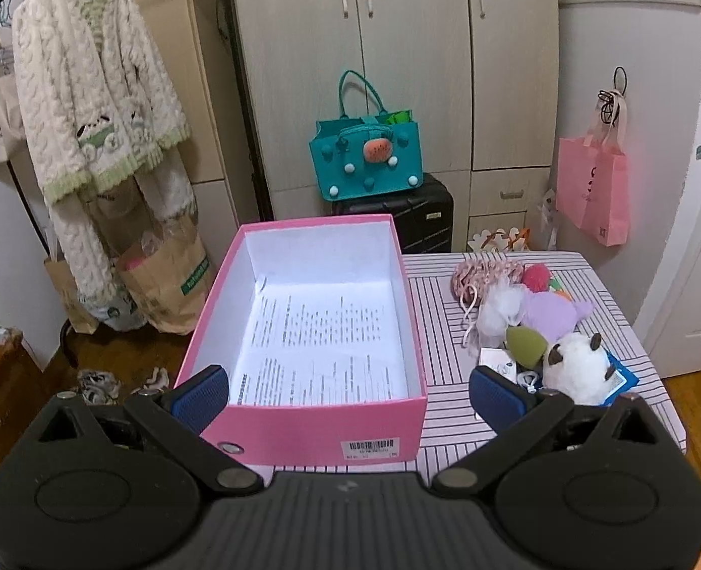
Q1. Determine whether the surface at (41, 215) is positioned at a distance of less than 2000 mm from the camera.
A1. yes

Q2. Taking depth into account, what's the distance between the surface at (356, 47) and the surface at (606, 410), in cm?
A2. approximately 116.1 cm

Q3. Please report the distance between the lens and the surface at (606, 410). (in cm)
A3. approximately 7.5 cm

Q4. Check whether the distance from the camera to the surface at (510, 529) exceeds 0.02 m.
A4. yes

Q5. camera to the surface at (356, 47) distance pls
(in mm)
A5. approximately 967 mm

